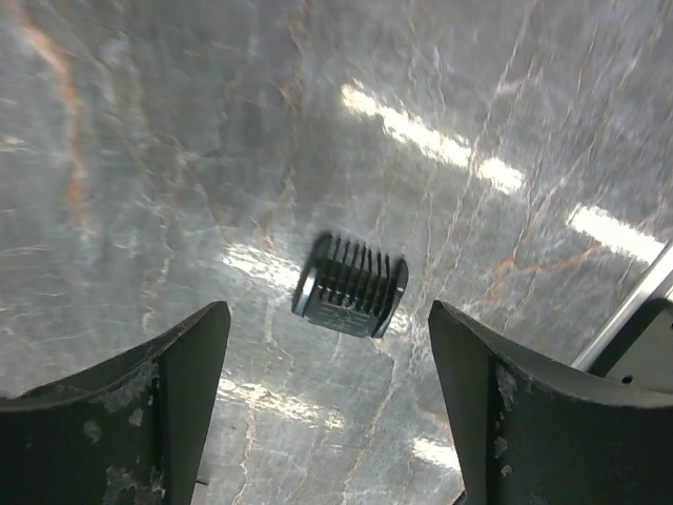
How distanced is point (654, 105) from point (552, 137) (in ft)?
0.15

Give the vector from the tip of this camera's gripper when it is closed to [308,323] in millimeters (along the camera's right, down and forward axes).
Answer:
(-12, 16, 67)

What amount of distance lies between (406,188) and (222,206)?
8.5 centimetres

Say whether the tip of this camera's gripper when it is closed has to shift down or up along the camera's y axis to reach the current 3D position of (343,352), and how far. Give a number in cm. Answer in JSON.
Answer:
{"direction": "down", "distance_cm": 3.3}

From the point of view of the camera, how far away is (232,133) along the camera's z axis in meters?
0.18

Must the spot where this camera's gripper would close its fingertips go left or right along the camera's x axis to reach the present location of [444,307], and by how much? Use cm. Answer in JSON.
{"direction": "right", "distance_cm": 3.8}

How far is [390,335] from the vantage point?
221 millimetres

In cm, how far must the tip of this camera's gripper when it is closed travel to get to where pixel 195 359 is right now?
5.2

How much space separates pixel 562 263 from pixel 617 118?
0.238 ft

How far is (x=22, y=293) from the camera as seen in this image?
0.651ft

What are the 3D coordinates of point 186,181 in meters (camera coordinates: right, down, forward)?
(-0.066, -0.032, 0.183)

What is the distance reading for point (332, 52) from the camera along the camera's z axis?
0.548ft

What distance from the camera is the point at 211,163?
181 mm

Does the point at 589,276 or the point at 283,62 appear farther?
the point at 589,276

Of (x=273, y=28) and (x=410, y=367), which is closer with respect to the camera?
(x=273, y=28)

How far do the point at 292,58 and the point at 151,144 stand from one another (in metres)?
0.07

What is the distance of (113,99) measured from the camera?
168mm

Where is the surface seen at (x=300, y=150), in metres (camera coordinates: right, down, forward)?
(-0.015, -0.045, 0.181)

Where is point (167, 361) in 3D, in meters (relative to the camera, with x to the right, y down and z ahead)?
(-0.038, 0.025, 0.094)

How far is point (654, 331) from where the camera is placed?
0.23 m

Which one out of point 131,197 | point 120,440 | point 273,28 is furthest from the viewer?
point 131,197

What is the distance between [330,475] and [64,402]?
231 mm

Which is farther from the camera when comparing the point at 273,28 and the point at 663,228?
the point at 663,228

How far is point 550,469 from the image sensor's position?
68 mm

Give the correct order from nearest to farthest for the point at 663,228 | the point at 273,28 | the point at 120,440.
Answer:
1. the point at 120,440
2. the point at 273,28
3. the point at 663,228

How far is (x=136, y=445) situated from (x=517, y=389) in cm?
7.5

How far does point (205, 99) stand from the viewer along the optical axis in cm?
17.1
